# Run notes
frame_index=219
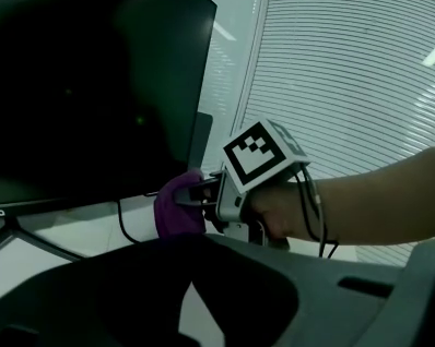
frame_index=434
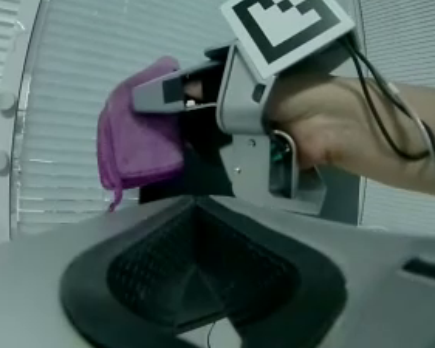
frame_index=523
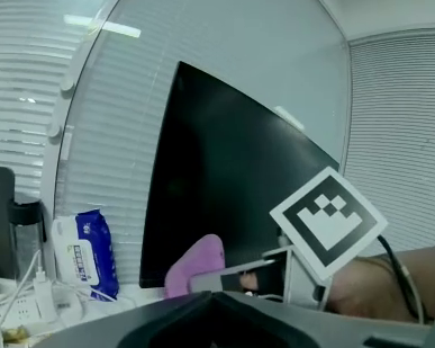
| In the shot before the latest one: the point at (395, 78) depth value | 91.1 cm |
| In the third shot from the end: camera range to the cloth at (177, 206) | 25.4 cm |
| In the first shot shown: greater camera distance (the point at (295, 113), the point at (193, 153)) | the point at (295, 113) |
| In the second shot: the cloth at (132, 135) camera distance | 21.0 cm |
